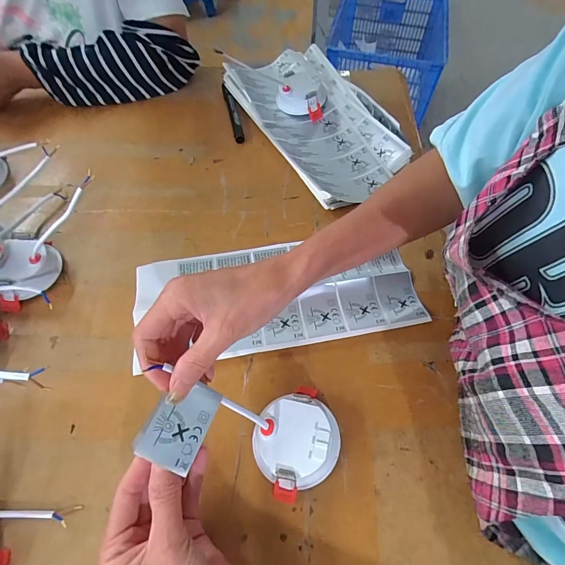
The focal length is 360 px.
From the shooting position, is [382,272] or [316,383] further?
[382,272]

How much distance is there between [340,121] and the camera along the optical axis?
0.503m

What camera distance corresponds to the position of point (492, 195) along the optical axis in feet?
0.765

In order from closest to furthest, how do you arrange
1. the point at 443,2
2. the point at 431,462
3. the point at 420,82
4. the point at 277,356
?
the point at 431,462 → the point at 277,356 → the point at 420,82 → the point at 443,2

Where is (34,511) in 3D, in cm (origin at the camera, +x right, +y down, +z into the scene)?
(-19.2, 17.7, 28.9)

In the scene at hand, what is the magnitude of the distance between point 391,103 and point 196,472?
59.6 cm

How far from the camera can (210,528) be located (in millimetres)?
283

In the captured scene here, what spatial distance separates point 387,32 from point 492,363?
90.57 inches

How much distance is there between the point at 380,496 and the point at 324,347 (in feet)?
0.431

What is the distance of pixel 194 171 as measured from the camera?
1.615ft

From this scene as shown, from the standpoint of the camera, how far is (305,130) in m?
0.503

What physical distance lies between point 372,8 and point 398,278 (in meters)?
2.079

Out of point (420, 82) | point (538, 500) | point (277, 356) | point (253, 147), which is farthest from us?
point (420, 82)

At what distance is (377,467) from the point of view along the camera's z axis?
0.305m

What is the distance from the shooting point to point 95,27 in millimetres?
570

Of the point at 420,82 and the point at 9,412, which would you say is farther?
the point at 420,82

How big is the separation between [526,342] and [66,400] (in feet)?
1.207

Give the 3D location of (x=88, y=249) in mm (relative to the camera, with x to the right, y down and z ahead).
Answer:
(-224, -39, 420)

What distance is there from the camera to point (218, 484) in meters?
0.298

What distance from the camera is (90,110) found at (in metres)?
0.558

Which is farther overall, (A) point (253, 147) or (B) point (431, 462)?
(A) point (253, 147)

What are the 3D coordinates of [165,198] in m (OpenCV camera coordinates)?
(-0.150, -0.109, 0.463)

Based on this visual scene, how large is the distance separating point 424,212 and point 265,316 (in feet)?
0.625
